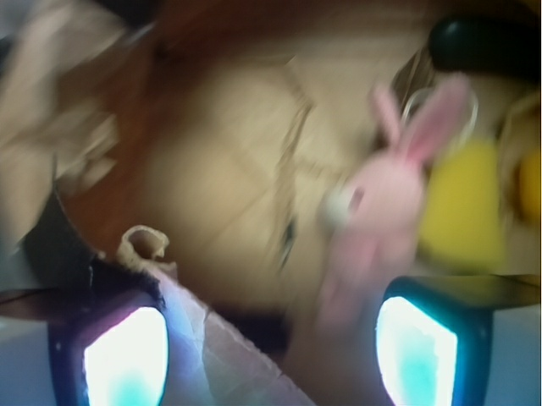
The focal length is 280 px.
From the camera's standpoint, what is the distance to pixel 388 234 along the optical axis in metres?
0.121

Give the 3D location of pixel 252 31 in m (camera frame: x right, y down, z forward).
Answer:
(-0.003, -0.105, 0.164)

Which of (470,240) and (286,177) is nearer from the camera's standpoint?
(470,240)

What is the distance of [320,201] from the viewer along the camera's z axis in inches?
6.30

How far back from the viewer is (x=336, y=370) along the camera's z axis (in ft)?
0.496

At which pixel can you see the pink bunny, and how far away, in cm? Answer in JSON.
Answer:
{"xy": [376, 211], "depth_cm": 11.9}

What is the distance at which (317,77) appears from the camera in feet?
0.536

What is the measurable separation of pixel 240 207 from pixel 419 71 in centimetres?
12.6

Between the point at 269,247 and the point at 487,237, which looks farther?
the point at 269,247

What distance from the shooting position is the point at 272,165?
0.548 ft

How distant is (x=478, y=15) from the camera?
0.126m

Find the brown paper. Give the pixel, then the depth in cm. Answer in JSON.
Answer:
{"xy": [229, 170], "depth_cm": 17.2}

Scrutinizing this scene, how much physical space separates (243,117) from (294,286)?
0.105 m

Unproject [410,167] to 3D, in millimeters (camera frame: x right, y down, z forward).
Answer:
(64, -17, 115)

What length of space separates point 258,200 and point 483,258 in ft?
0.377

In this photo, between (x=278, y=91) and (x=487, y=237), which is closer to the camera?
(x=487, y=237)

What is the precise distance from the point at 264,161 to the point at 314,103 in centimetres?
4.5

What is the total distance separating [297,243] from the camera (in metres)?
0.161

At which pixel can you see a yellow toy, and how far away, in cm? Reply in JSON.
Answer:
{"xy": [465, 208], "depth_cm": 12.0}

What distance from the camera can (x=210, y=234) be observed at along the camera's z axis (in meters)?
0.172
